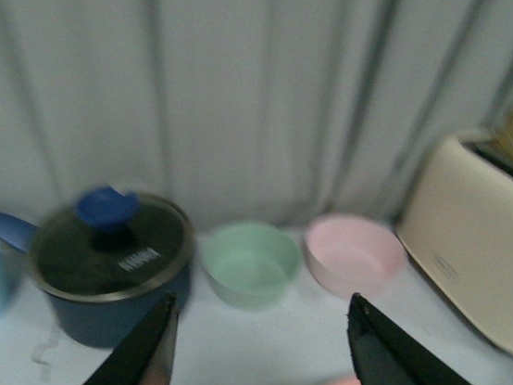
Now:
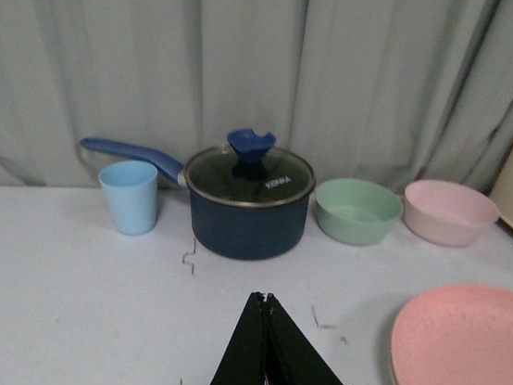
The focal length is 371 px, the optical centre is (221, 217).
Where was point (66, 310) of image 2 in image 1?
out of view
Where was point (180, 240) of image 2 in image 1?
[36, 326]
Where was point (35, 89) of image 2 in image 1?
out of view
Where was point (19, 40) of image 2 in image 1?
out of view
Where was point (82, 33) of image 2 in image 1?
out of view
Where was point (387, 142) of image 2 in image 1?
[285, 178]
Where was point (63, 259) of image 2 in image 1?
out of view
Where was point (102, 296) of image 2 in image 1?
out of view
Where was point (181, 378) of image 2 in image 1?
out of view
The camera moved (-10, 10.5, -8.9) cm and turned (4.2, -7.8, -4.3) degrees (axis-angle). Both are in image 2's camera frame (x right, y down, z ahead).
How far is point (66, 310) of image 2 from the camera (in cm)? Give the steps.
Same point in image 1: out of view, so can't triangulate
Estimated depth ≈ 40.8 cm
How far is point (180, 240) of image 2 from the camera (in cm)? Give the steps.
Same point in image 1: (36, 326)
Lens distortion: small
With the camera's turn undone = (36, 326) rotated by (-4.2, 7.8, 4.3) degrees = (84, 337)
Disparity in y = 337 - 240 = 97 px
Pixels from centre = 337 - 217 = 120 px
Depth = (focal length × move down - pixels from centre × move ahead) / disparity = (371 × 10.5 - 120 × (-8.9)) / 97 = (3895.5 - (-1068)) / 97 = 4963.5 / 97 = 51.2 cm
